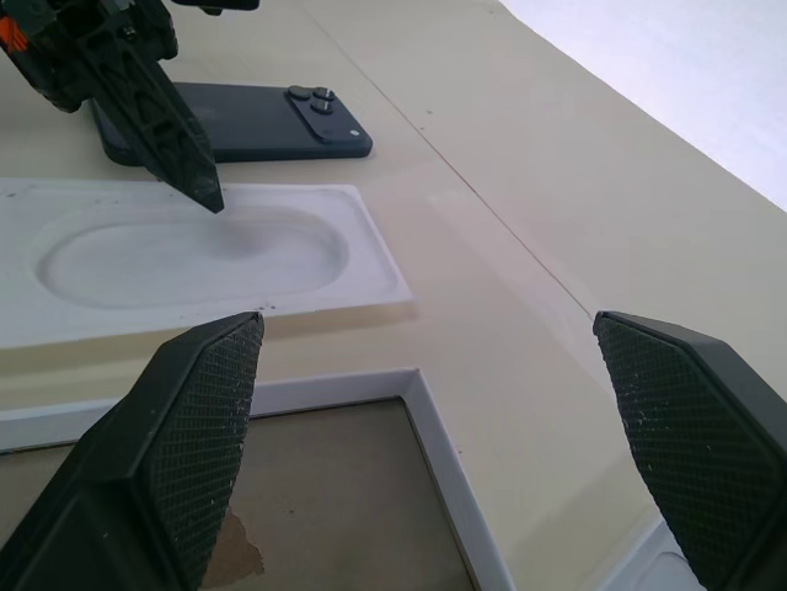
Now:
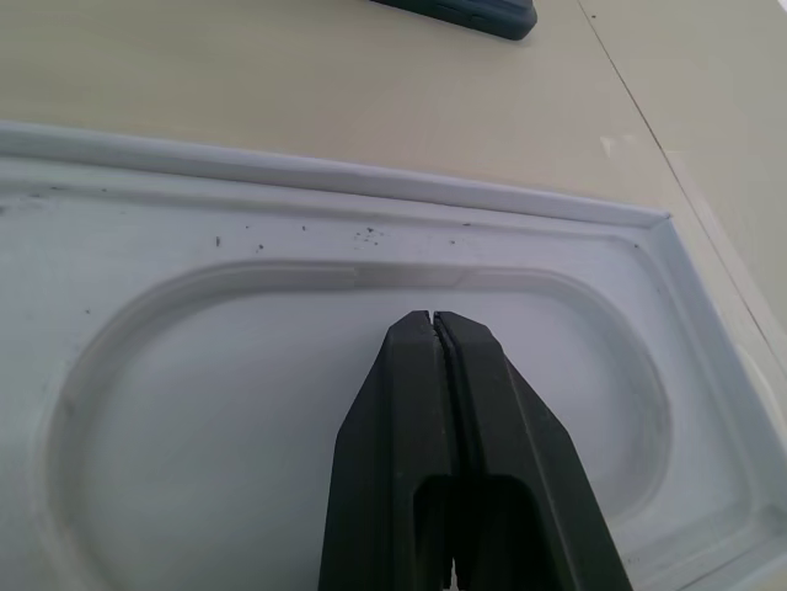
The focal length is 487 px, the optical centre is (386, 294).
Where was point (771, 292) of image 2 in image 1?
[566, 259]
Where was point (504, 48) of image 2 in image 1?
[356, 163]
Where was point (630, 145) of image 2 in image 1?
[450, 196]
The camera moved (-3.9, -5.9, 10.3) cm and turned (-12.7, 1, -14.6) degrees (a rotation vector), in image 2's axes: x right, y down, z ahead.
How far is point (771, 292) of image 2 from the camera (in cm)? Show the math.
In image 1: (566, 259)
Lens distortion: small
Without the rotation = (566, 259) rotated by (12.7, -1, 14.6) degrees = (579, 196)
Disparity in x = 579 - 771 = -192 px
Pixels from centre = 579 - 386 = 193 px
Depth = (focal length * move right - pixels from centre * move ahead) / disparity = (487 * (-3.9) - 193 * 10.3) / (-192) = (-1899.3 - 1987.9) / (-192) = -3887.2 / (-192) = 20.2 cm
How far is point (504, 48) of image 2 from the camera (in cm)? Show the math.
In image 1: (356, 163)
Lens distortion: small
Without the rotation = (356, 163) rotated by (12.7, -1, 14.6) degrees = (396, 34)
Disparity in x = 396 - 504 = -108 px
Pixels from centre = 396 - 386 = 10 px
Depth = (focal length * move right - pixels from centre * move ahead) / disparity = (487 * (-3.9) - 10 * 10.3) / (-108) = (-1899.3 - 103) / (-108) = -2002.3 / (-108) = 18.5 cm
